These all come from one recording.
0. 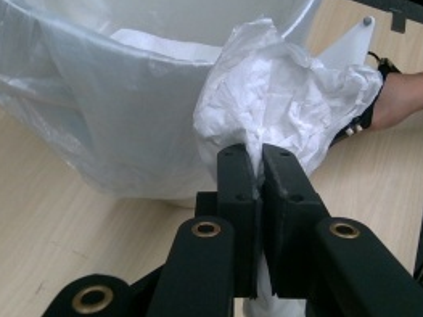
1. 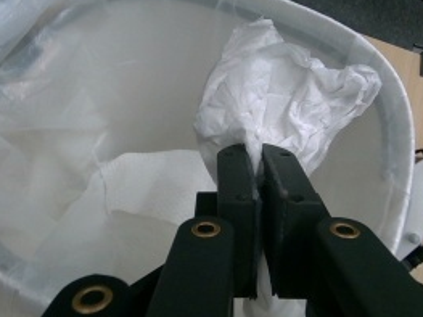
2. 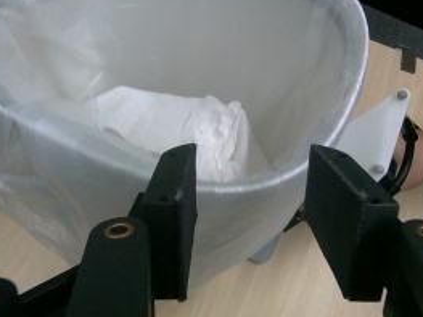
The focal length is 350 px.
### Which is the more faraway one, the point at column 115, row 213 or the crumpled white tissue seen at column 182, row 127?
The crumpled white tissue seen at column 182, row 127

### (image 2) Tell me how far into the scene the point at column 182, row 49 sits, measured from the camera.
29 cm

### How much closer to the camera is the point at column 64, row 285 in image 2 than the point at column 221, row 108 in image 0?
6 cm

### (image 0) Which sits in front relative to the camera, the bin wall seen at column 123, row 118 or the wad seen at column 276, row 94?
The wad

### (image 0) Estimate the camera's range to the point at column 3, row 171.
41 cm

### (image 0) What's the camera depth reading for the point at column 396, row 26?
54 cm

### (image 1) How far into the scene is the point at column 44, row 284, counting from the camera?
13 cm

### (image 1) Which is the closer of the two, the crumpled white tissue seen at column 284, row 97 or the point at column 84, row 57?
The crumpled white tissue seen at column 284, row 97

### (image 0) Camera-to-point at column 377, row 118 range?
37 cm

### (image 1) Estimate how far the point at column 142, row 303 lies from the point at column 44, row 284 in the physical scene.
8 cm

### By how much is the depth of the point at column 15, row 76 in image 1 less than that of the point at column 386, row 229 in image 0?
21 cm

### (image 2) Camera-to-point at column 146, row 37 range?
29 cm

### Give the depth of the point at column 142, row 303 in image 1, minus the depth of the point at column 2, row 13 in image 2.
-13 cm

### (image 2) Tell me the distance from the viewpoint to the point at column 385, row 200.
7 cm

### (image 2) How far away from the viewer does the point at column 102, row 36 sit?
28 cm

